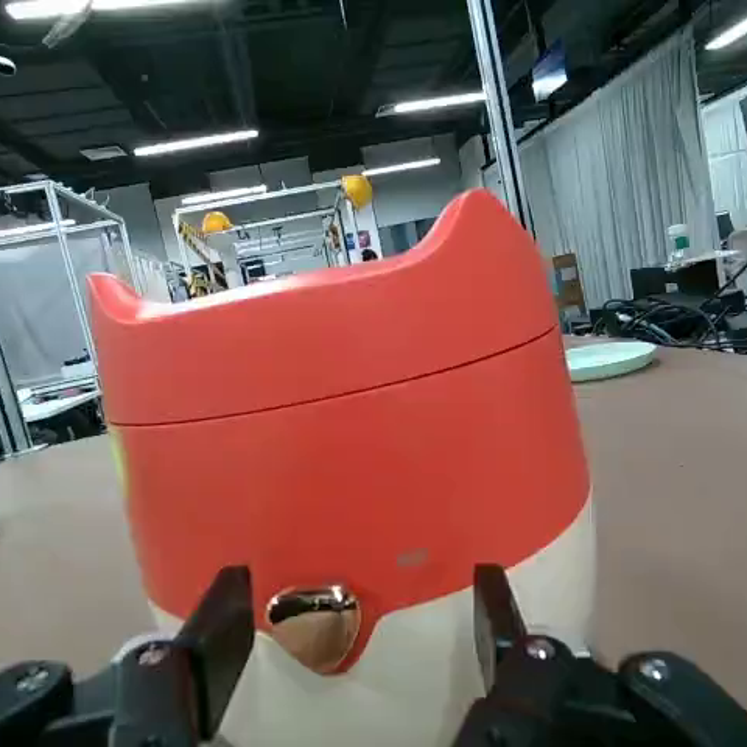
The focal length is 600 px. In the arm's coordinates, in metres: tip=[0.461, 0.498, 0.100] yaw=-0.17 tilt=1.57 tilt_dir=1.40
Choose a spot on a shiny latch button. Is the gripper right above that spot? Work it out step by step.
Shiny latch button: at (312, 618)
Where the gripper would land: below the image
Error right in the image ≈ -0.017 m
Error up in the image ≈ 0.003 m
Image right, in the arm's axes = (cos(yaw), sin(yaw)) = (cos(-0.17), sin(-0.17)) = (0.986, -0.169)
Image up, in the arm's axes = (-sin(yaw), cos(yaw)) = (0.169, 0.986)
Move = error right · image right + error up · image up = -0.017 · (0.986, -0.169) + 0.003 · (0.169, 0.986) = (-0.016, 0.006) m
Target = tip + move = (0.461, 0.498) + (-0.016, 0.006) = (0.445, 0.504) m
Distance to move = √((-0.016)² + 0.006²) = 0.017 m
Lined up (within 0.02 m)? 0.017 < 0.02, so yes
